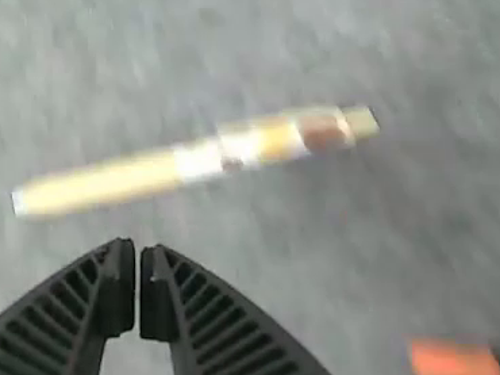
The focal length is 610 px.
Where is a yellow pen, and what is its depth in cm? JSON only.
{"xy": [188, 161], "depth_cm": 25.5}
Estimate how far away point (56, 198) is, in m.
0.26
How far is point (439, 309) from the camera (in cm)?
21.9
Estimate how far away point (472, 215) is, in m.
0.23
